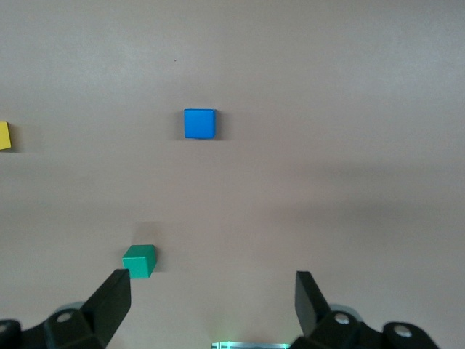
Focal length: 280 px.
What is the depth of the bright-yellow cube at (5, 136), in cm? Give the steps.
True size: about 5.0 cm
Edges: (5, 122), (5, 148)
Size in the image = 148 - 122 = 26 px
Depth = focal length * true size / size in the image = 280 * 5.0 / 26 = 53.8 cm
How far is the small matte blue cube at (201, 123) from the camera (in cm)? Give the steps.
True size: about 5.2 cm
Edges: (184, 123), (215, 123)
Size in the image = 215 - 184 = 31 px
Depth = focal length * true size / size in the image = 280 * 5.2 / 31 = 47.0 cm
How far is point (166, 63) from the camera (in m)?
0.50
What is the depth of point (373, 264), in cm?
59.7
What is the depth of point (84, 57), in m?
0.50
